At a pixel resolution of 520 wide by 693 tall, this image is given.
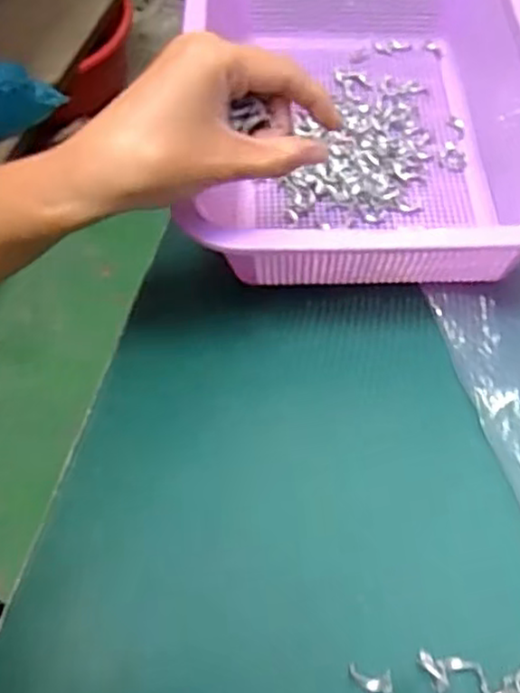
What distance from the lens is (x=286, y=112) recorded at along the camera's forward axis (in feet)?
1.052

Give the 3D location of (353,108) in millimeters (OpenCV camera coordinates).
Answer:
(66, -168, 483)

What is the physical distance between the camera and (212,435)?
385 mm

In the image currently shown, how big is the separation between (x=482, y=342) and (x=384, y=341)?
0.180 feet

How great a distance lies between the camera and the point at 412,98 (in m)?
0.484

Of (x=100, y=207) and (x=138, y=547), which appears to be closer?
(x=100, y=207)

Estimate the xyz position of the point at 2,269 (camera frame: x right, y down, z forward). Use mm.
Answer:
(-115, -35, 328)

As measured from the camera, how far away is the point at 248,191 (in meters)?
0.455

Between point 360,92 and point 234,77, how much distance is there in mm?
234

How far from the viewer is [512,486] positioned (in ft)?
1.157

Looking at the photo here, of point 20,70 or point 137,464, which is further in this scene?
point 20,70

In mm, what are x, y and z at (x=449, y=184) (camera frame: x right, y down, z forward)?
(125, -108, 452)

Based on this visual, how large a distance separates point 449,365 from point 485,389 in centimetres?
2.4

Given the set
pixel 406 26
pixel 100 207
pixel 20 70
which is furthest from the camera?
pixel 20 70

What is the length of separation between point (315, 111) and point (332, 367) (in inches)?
5.66

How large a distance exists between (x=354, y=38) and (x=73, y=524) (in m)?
0.407

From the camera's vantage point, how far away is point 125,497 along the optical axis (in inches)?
14.54

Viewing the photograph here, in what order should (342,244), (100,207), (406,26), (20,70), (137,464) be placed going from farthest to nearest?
(20,70)
(406,26)
(137,464)
(342,244)
(100,207)

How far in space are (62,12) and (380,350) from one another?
4.482 feet

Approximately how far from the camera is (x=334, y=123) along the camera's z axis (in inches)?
12.93

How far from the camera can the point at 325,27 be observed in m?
0.529

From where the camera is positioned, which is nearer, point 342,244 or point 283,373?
point 342,244

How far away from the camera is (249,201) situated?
452mm
